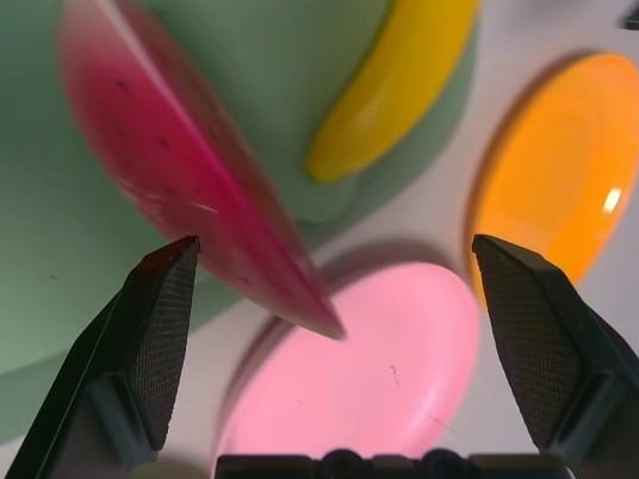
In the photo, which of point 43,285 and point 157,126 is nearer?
point 157,126

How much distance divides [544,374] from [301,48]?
149mm

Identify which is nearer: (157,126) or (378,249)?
(157,126)

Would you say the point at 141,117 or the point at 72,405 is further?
the point at 141,117

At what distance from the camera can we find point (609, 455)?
0.264 ft

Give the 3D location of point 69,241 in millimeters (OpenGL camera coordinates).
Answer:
(-89, -1, -164)

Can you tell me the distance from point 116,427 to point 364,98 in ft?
0.529

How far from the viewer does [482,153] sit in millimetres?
279

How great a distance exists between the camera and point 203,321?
0.687 feet

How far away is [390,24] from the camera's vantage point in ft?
0.652

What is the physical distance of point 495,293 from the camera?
11.7 centimetres

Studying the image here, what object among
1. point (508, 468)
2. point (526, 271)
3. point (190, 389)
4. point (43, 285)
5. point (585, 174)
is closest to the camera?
point (508, 468)

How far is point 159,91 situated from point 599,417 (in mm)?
111

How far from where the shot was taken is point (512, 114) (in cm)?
28.1

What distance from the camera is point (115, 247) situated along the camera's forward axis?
17.3 centimetres

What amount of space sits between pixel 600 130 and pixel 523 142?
0.087 metres

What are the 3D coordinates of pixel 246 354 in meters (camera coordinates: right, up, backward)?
(-0.036, -0.057, -0.232)

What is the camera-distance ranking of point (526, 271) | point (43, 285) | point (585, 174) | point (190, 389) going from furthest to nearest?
point (585, 174) → point (190, 389) → point (43, 285) → point (526, 271)

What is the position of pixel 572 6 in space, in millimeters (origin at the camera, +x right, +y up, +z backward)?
(149, 137, -276)

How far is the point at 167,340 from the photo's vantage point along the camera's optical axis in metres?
0.095

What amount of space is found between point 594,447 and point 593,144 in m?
0.313

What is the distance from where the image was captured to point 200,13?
16.1cm
